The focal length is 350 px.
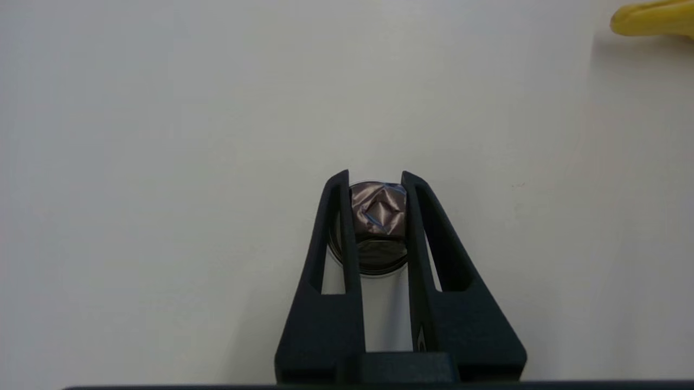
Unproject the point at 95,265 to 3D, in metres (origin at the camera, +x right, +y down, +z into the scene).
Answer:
(-0.099, 0.025, 0.133)

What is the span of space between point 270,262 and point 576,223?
123 millimetres

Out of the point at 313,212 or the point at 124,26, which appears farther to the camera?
the point at 124,26

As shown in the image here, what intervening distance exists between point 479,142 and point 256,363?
4.86 inches

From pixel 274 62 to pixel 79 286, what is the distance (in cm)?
11.9

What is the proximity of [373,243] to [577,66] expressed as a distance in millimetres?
132

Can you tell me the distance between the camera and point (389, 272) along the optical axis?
126 mm

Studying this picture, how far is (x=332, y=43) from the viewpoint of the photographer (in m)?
0.159

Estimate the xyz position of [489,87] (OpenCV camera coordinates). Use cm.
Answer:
(6.1, -5.0, 15.4)

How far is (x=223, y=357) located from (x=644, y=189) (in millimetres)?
179

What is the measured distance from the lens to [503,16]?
0.538 ft

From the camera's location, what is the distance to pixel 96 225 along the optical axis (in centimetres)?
13.7

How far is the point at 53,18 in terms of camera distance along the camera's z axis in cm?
16.1

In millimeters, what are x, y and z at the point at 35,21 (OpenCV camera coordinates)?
(-146, -82, 161)

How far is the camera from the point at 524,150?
0.483 feet

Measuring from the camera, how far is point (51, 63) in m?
0.155

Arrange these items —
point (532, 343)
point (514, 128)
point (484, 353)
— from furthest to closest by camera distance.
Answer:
point (514, 128), point (532, 343), point (484, 353)

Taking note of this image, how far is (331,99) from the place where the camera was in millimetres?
152

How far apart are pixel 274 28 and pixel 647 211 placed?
7.04 inches

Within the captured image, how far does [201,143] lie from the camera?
14.6 cm

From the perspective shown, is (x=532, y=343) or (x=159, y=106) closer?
(x=532, y=343)

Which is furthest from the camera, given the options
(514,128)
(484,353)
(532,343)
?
(514,128)

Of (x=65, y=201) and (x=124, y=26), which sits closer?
(x=65, y=201)
